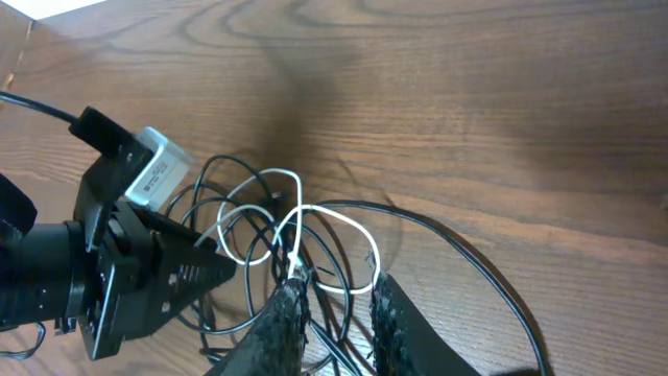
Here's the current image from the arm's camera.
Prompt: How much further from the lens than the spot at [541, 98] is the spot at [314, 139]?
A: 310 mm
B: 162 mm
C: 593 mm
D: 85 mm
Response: D

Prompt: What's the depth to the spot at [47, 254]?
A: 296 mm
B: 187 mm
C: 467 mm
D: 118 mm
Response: B

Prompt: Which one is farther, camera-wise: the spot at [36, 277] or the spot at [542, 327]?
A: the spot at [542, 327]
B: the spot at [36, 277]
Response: A

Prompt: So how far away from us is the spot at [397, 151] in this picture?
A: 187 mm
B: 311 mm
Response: B

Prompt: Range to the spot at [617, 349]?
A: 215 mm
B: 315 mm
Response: A

